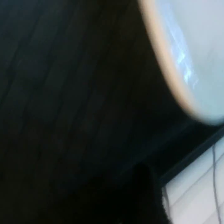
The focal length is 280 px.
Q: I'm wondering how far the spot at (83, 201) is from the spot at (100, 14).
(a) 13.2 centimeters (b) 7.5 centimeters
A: b
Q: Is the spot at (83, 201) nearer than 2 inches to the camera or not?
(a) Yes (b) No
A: b
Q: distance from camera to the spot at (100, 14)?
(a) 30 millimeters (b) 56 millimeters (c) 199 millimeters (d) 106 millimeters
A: d
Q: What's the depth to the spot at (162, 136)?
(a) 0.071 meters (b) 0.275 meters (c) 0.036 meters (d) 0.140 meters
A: d
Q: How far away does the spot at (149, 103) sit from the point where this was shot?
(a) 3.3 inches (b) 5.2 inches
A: b
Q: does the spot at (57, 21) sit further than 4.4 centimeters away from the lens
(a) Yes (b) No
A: a
